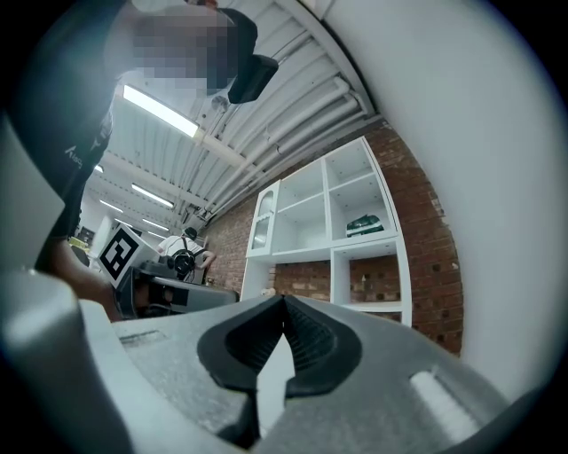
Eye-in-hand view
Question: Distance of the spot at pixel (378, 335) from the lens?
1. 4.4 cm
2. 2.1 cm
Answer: 1

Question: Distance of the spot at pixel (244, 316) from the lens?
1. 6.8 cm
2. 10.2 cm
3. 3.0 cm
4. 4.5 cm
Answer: 1

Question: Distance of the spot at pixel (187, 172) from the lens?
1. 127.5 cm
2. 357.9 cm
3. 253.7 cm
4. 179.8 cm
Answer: 3

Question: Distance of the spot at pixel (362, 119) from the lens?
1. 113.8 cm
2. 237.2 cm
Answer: 1

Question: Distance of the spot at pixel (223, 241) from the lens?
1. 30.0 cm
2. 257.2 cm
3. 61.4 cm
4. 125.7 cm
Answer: 2

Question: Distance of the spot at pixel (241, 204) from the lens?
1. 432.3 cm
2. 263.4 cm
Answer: 2

